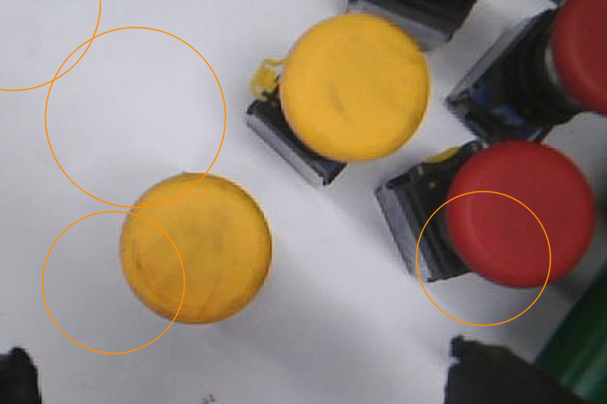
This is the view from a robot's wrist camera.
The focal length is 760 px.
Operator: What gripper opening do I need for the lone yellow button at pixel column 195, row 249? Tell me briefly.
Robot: Approximately 0.039 meters.
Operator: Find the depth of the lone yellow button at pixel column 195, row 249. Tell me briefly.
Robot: 0.193 meters from the camera.
